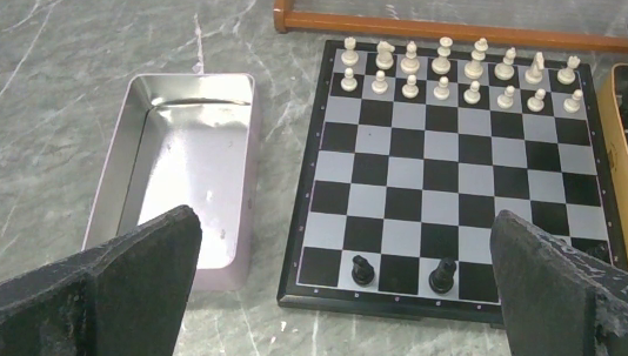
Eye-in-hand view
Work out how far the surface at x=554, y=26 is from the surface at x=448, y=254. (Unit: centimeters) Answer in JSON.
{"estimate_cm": 32.5}
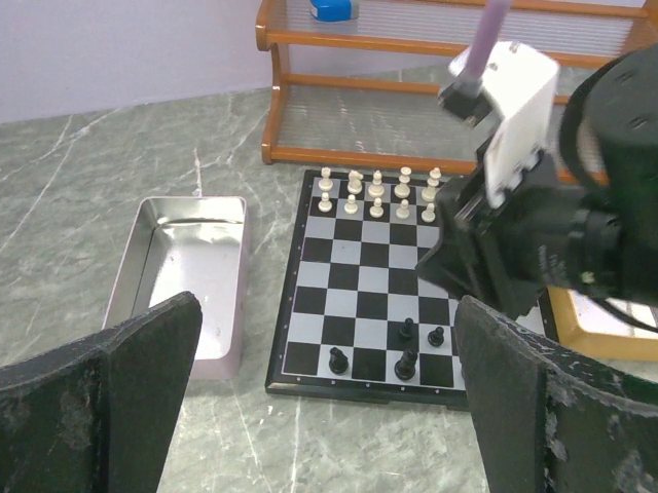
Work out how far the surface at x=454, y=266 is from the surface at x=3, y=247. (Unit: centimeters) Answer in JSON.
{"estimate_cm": 50.0}
